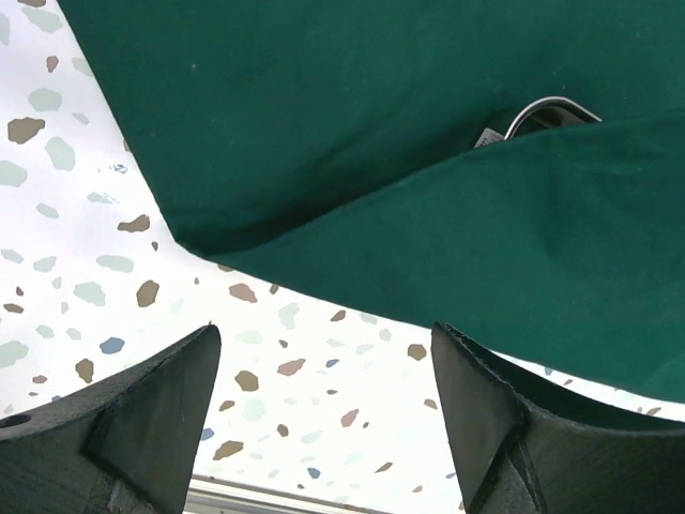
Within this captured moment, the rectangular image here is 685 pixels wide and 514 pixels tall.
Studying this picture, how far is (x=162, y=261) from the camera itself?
0.27 m

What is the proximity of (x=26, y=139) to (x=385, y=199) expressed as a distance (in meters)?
0.20

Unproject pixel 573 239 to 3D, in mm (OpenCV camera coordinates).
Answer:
(156, -15, 289)

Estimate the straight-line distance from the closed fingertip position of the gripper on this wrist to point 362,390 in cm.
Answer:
20.8

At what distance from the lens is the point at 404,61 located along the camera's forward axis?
254 mm

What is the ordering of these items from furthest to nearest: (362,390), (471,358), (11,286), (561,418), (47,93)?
(362,390) > (11,286) > (47,93) > (471,358) > (561,418)

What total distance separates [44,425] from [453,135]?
265 millimetres

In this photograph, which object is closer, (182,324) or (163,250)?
(163,250)

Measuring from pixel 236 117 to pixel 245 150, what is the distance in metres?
0.02

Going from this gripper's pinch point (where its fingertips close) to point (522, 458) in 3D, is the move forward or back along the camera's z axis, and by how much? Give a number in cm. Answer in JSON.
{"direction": "back", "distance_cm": 7.3}

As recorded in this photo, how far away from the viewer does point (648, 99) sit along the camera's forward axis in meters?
0.30

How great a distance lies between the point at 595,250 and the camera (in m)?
0.30

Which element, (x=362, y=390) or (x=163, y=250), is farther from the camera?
(x=362, y=390)

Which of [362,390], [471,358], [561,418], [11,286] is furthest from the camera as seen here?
[362,390]

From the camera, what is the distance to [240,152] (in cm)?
25.1

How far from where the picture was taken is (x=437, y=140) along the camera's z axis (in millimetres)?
276

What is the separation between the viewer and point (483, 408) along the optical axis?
0.10m

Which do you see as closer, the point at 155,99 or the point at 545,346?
the point at 155,99

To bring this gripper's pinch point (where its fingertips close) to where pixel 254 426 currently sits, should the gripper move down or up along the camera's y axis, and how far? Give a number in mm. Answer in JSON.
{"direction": "down", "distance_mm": 107}

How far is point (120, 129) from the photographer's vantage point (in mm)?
232

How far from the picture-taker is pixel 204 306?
28.2 centimetres

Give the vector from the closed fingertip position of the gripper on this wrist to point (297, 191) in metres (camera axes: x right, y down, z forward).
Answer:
(-0.025, -0.069, 0.119)

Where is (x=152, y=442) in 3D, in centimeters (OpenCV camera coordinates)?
(-4.5, 4.1, 9.3)

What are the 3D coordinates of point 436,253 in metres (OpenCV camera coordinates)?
(0.059, -0.005, 0.285)

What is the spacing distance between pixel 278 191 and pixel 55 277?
147 mm

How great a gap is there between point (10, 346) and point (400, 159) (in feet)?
0.91

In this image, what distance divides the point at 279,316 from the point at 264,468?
143mm
